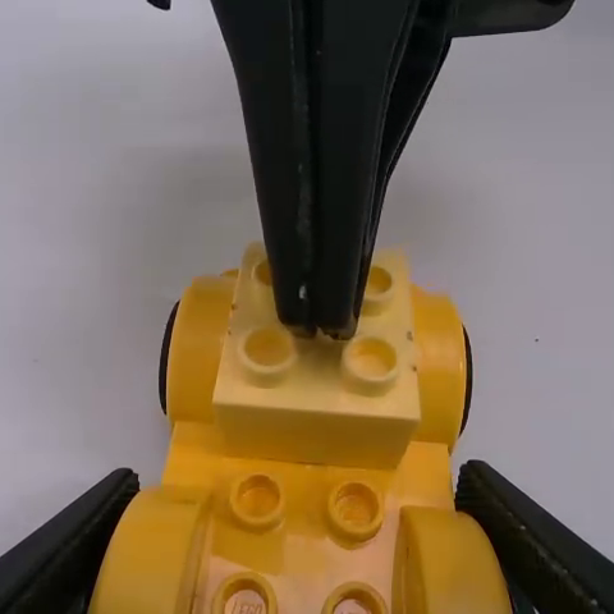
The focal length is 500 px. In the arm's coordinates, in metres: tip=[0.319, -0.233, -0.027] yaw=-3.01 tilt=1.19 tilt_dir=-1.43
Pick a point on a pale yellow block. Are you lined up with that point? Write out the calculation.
Pale yellow block: pixel (316, 407)
Where the gripper would land if lowered straight down: (297, 493)
Gap right in the image ≈ 0.003 m
Gap up in the image ≈ 0.002 m
Image right, in the arm's axes = (cos(yaw), sin(yaw)) = (cos(-3.01), sin(-3.01)) = (-0.991, -0.131)
Image up, in the arm's axes = (-sin(yaw), cos(yaw)) = (0.131, -0.991)
Move = gap right * image right + gap up * image up = 0.003 * (-0.991, -0.131) + 0.002 * (0.131, -0.991) = (-0.003, -0.002) m
New position = tip + move = (0.319, -0.233) + (-0.003, -0.002) = (0.316, -0.235) m
Length of the move = sqrt((-0.003)^2 + (-0.002)^2) = 0.004 m
Lined up (within 0.02 m)? 0.004 < 0.02, so yes
